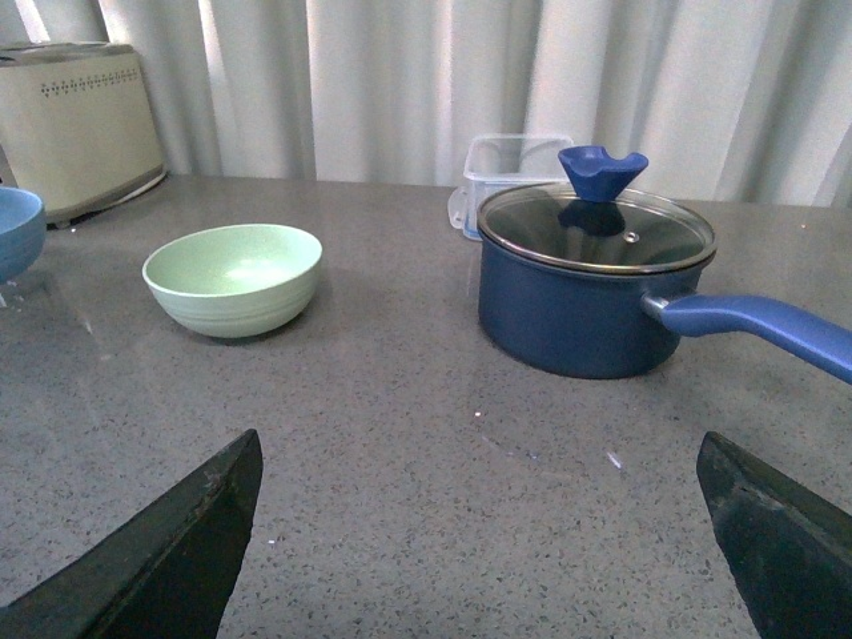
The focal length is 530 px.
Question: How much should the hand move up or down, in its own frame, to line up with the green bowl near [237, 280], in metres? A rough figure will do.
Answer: 0.13 meters down

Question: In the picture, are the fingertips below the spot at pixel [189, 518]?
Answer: No

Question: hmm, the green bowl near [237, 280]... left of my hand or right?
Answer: Left

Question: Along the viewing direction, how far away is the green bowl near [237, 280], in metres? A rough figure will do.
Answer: About 0.48 meters

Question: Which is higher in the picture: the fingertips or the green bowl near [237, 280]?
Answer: The green bowl near [237, 280]

